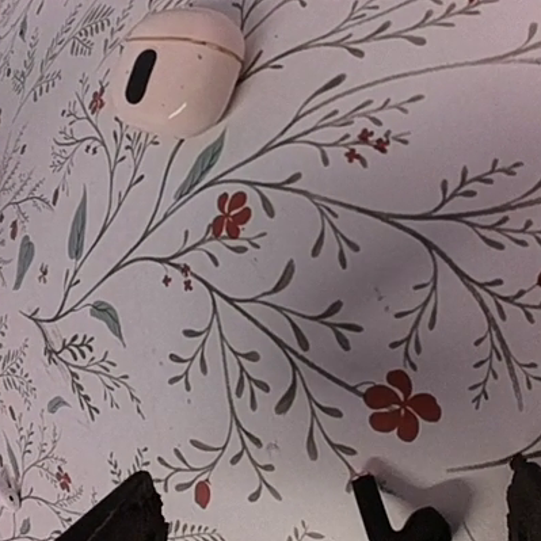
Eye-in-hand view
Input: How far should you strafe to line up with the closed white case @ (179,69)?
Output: left 4.6 centimetres
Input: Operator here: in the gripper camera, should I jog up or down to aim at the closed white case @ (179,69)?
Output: up
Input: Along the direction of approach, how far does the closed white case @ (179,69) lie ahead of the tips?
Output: about 7.6 centimetres
